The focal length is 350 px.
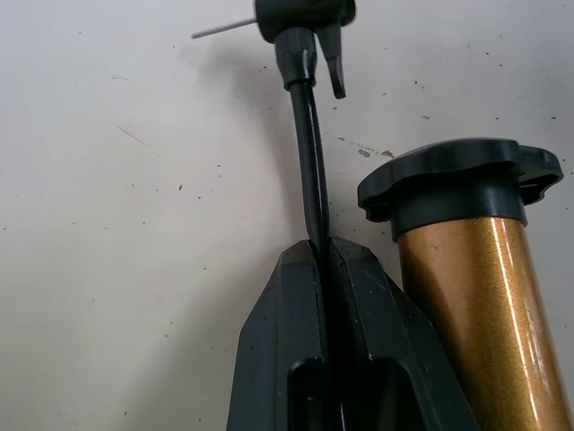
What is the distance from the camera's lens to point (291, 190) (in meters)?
0.109

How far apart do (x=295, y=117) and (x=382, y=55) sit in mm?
57

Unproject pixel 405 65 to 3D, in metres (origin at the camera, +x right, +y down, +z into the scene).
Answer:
(0.045, -0.056, 0.133)

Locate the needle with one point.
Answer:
(223, 28)

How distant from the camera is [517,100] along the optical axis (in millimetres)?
130

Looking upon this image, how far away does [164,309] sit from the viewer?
0.095 meters

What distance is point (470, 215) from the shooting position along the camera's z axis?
2.88 inches

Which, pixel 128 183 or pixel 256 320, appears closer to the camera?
pixel 256 320

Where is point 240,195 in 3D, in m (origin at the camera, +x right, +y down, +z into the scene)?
(-0.014, -0.006, 0.108)

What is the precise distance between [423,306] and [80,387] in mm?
84

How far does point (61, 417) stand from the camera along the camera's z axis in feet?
0.274

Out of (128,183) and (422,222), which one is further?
(128,183)

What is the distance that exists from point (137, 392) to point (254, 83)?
10.1 centimetres

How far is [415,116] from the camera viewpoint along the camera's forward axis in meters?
0.124

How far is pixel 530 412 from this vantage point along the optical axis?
6.2 centimetres

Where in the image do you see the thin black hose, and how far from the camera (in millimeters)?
[308, 134], 100 millimeters

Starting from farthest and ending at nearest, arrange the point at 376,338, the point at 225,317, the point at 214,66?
the point at 214,66 → the point at 225,317 → the point at 376,338

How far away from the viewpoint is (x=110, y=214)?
0.107 m
